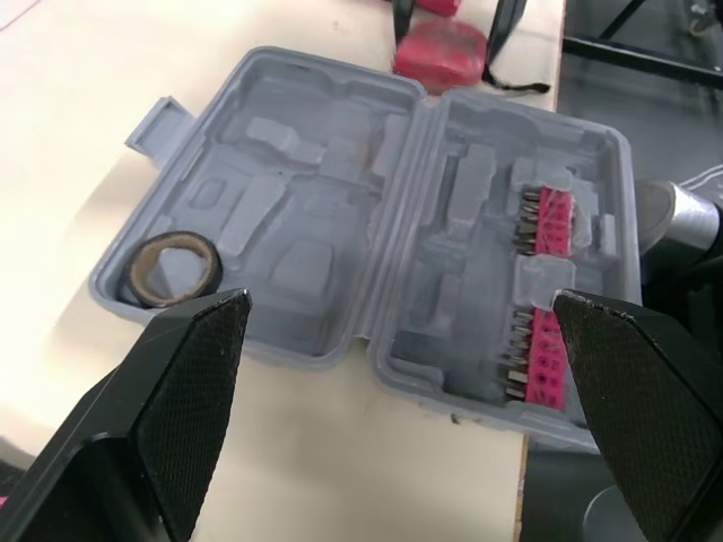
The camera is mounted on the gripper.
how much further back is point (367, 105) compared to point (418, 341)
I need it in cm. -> ~8.6 centimeters
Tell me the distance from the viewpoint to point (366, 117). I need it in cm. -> ~28.8 centimeters
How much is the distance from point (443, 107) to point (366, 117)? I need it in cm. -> ~5.0 centimeters
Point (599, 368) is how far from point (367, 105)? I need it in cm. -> ~24.6 centimeters
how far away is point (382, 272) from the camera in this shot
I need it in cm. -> ~21.4 centimeters
